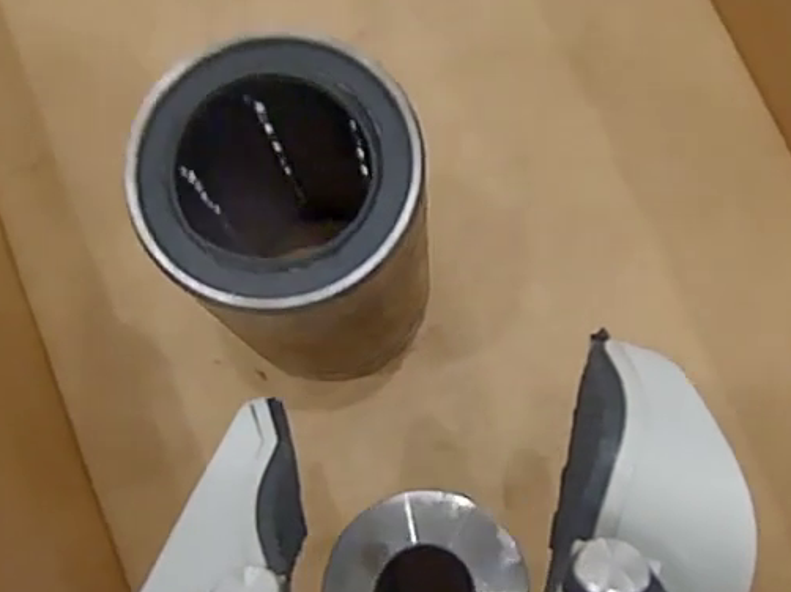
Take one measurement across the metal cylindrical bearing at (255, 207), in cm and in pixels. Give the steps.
Physical span ~ 4.8 cm
Endpoints: (129, 207), (424, 207)
Span in the image = 424 - 129 = 295 px
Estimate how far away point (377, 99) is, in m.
0.127
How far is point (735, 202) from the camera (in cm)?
19.5
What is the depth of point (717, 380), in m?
0.189
